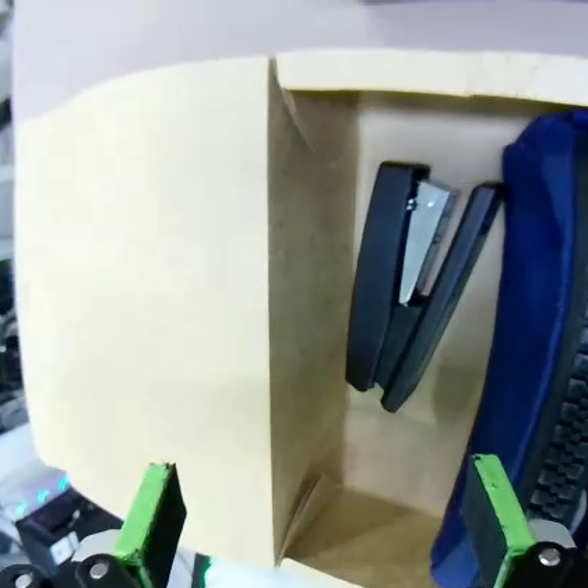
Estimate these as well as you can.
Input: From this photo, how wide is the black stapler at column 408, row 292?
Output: about 5.3 cm
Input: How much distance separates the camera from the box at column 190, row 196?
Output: about 20.2 cm
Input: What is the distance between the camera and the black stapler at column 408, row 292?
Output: about 24.4 cm
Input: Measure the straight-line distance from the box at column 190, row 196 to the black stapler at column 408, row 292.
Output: about 11.3 cm
